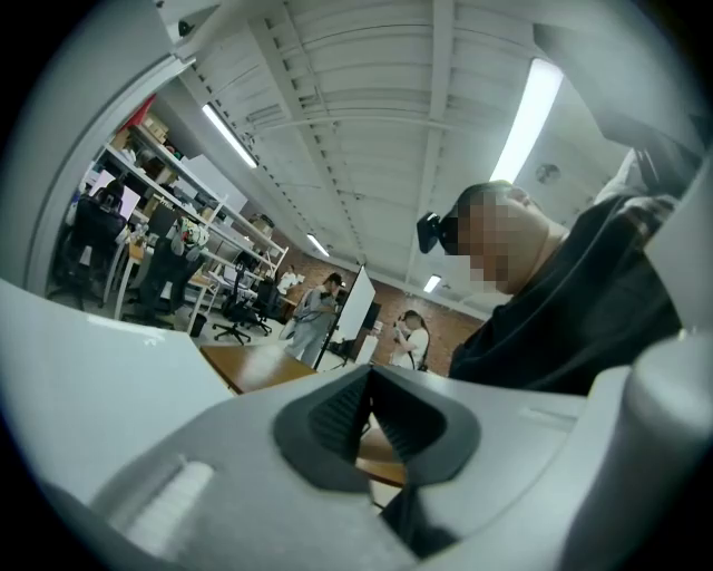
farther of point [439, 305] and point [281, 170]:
point [439, 305]
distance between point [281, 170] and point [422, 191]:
2.3 m
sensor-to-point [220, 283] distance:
2.0 m
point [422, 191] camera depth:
1.6 m
